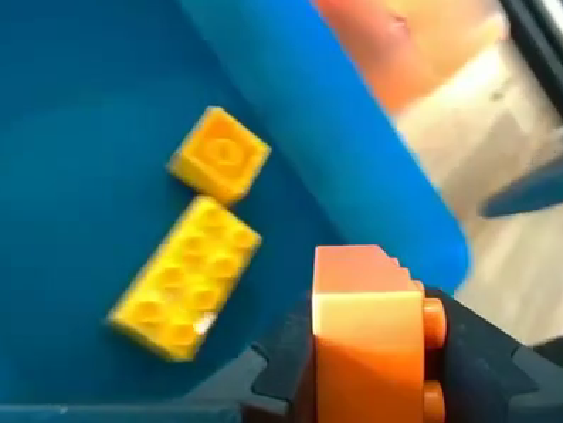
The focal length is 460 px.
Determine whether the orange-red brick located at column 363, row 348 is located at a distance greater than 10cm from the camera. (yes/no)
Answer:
no
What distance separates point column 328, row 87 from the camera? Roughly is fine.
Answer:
roughly 23cm
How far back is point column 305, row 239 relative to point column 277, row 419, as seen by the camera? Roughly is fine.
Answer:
roughly 20cm
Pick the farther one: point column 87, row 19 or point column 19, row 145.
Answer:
point column 87, row 19
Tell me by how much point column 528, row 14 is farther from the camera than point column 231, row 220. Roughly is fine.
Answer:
roughly 25cm
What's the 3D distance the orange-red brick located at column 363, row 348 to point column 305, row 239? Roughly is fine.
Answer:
roughly 18cm
